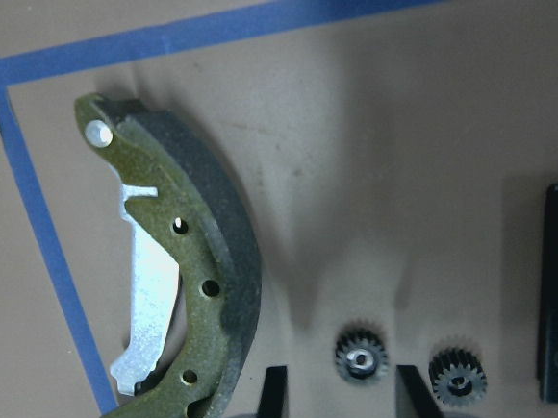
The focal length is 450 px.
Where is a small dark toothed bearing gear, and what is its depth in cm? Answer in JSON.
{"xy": [360, 356], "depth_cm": 18.9}
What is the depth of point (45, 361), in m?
0.207
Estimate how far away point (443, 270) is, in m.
0.175
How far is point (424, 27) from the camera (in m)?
0.149
